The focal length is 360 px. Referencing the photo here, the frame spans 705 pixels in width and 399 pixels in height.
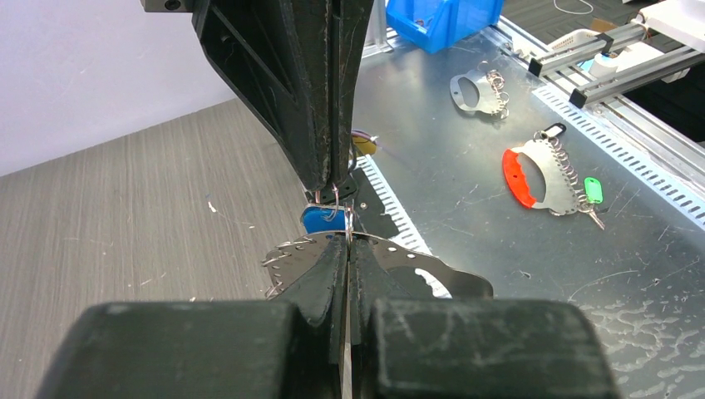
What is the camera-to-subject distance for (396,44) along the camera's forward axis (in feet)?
2.72

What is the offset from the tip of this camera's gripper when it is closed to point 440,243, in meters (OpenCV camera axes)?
(0.126, 0.041, 0.355)

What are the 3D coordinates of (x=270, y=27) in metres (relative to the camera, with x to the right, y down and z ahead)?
(-0.030, -0.063, 0.129)

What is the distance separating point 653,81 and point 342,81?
2.615 feet

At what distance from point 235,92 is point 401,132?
52.7cm

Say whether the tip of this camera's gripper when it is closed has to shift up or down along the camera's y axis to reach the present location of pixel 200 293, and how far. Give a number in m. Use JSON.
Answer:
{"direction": "down", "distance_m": 0.112}

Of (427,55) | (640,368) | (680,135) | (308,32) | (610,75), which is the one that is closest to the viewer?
(308,32)

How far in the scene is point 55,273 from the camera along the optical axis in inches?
21.86

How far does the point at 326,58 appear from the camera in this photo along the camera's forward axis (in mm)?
122

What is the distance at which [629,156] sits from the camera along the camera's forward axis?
55.6 centimetres

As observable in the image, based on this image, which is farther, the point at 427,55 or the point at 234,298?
the point at 427,55

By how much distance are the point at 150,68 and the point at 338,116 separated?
28.61 inches

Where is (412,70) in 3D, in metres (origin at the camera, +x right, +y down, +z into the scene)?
(0.129, -0.280, 0.762)

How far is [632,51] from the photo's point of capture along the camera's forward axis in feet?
2.33

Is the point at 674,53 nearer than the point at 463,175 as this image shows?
No

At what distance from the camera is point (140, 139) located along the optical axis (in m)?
0.74

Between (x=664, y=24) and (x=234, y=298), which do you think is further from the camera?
(x=664, y=24)

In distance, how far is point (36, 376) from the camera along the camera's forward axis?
46.1cm

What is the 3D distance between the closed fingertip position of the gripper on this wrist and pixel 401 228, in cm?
38.7

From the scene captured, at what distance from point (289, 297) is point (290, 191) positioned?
52.4 centimetres

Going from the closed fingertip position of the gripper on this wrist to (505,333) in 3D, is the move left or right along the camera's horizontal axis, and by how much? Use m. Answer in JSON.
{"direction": "right", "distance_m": 0.016}

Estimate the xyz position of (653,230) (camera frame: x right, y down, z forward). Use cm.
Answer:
(40.5, 3.9, 47.8)

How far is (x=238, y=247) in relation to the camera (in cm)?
54.5

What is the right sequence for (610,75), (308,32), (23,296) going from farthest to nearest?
(610,75), (23,296), (308,32)

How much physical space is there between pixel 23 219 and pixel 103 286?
257mm

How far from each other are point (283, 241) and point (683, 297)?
0.51 m

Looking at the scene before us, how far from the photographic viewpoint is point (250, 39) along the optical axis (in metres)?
0.13
